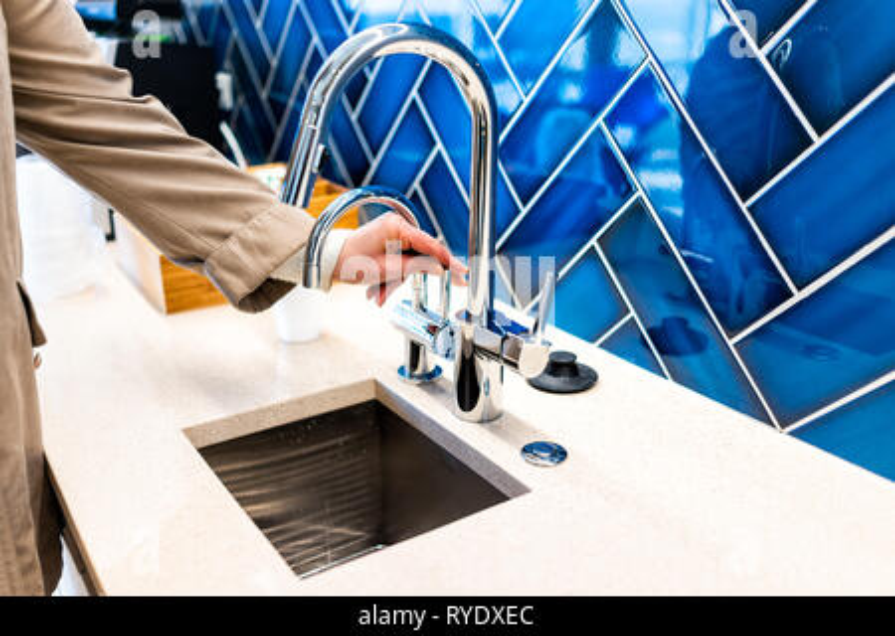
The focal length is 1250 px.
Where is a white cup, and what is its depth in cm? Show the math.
Position in the image: (301, 315)
Edge pixels: (283, 340), (317, 291)
Span in the image = √((317 - 283)² + (340 - 291)²) = 60 px
Physical span ≈ 7.1 cm
Depth = focal length × physical span / span in the image = 1250 × 7.1 / 60 = 147.9 cm
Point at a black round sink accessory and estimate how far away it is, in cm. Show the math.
Position in the image: (565, 374)
Edge pixels: (530, 380), (595, 372)
Span in the image = √((595 - 530)² + (380 - 372)²) = 65 px
Physical span ≈ 7.3 cm
Depth = focal length × physical span / span in the image = 1250 × 7.3 / 65 = 140.4 cm
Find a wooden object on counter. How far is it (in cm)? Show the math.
Position in the image: (183, 281)
Edge pixels: (134, 283), (341, 187)
Span in the image = √((341 - 134)² + (283 - 187)²) = 228 px
Physical span ≈ 29.0 cm
Depth = focal length × physical span / span in the image = 1250 × 29.0 / 228 = 159.0 cm
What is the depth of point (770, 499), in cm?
118.1
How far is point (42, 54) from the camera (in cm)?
123.8
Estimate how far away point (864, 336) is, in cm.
119.1
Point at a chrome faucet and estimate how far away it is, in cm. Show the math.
Position in the image: (416, 322)
Edge pixels: (360, 32), (500, 414)
Span in the image = √((500 - 360)² + (414 - 32)²) = 407 px
Physical span ≈ 40.1 cm
Depth = focal length × physical span / span in the image = 1250 × 40.1 / 407 = 123.2 cm
